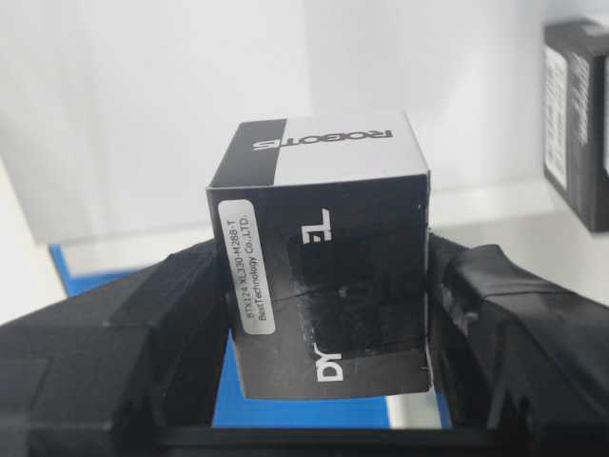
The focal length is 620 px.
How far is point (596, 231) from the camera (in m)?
0.20
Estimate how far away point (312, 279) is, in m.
0.14
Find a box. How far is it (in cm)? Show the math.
Position in the image: (318, 199)
Edge pixels: (221, 264), (426, 250)
Size in pixels = √((426 - 221)² + (264 - 250)²) = 205 px
Real size ≈ 4.5 cm
Depth = focal length × real size / size in pixels = 620 × 4.5 / 205 = 13.6 cm
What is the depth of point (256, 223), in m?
0.13
